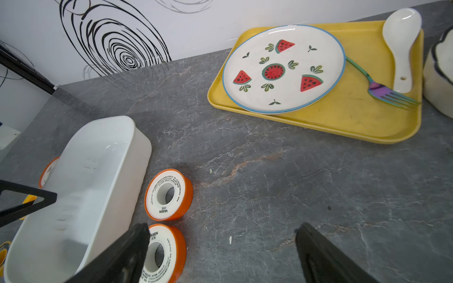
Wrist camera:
**Along the line the hand is pointing, how far ahead of the fingertips does the watermelon plate at column 281, row 69 lie? Roughly is fine.**
0.26 meters

**Report the watermelon plate at column 281, row 69's offset above or below the gripper's aim line in the gripper's own frame. Roughly is fine.**
Up 0.07 meters

**how much left or right till im lined up with the watermelon plate at column 281, row 69
Roughly is fine.**
Right 0.11 meters

